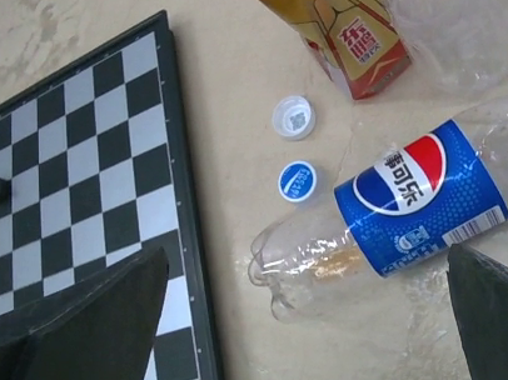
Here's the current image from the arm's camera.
After exchanging the two side halves of this picture, would the right half contain the part of the chessboard at x=89, y=148?
Yes.
Treated as a south-up map, would the blue cap at x=297, y=178 lie to the north of the white cap at x=292, y=119?
Yes.
Would the right arm have the shorter reach to the chessboard at x=89, y=148, if arms stood at the photo's left and right edges?
No.
